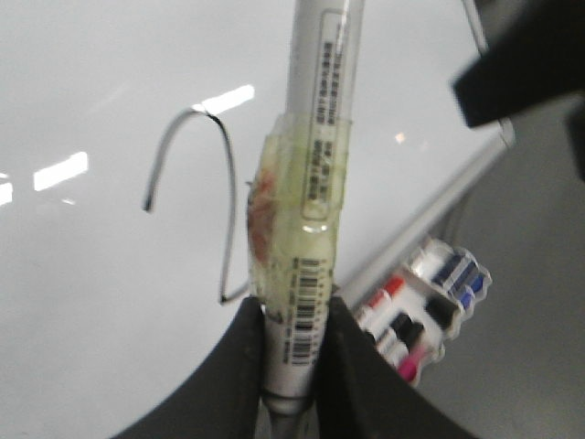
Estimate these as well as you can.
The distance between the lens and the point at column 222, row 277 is 25.3cm.
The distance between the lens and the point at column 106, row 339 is 20.9cm.
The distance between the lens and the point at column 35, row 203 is 19.5cm.
